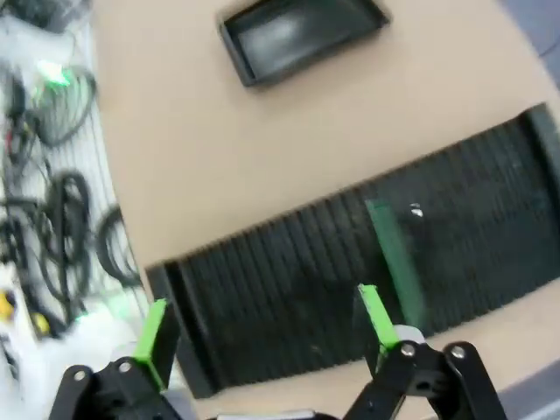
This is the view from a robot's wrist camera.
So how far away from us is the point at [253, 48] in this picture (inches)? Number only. 14.5
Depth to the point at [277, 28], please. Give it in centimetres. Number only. 36.1
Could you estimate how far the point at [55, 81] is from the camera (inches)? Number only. 26.0
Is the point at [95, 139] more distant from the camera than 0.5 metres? yes
